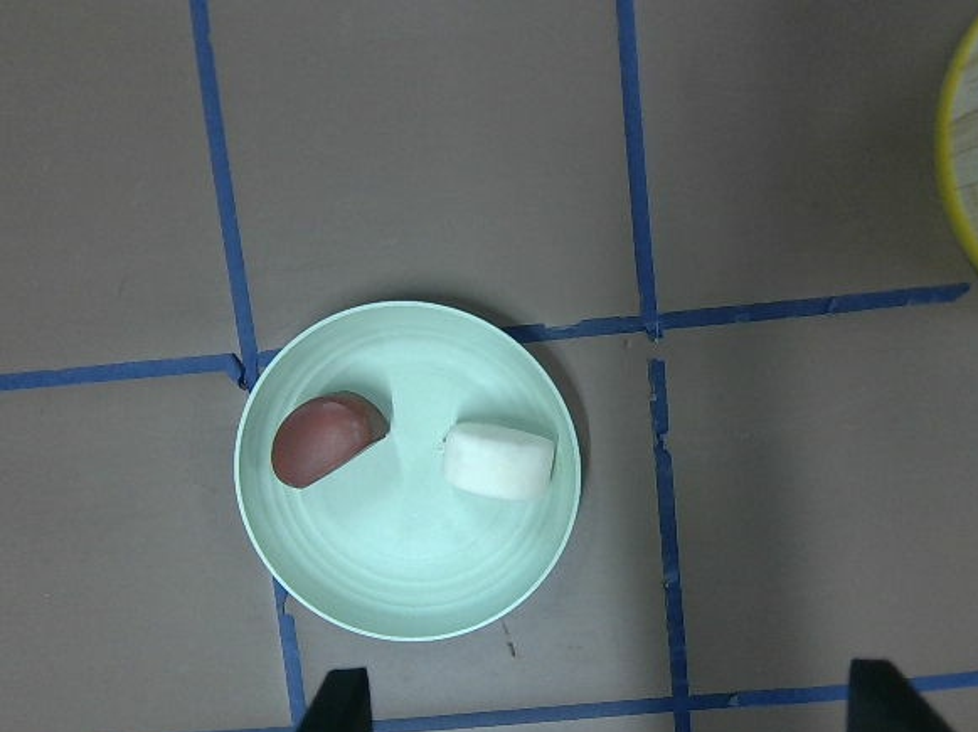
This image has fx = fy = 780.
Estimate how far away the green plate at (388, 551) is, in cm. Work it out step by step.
Real size ~ 20.0 cm
Opposite edges: (234, 471), (579, 471)
Size in the image = 579 - 234 = 345 px
Distance = focal length * real size / size in the image = 780 * 20.0 / 345 = 45.2 cm
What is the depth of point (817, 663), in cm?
48.9
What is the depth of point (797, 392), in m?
0.468
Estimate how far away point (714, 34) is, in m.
0.443
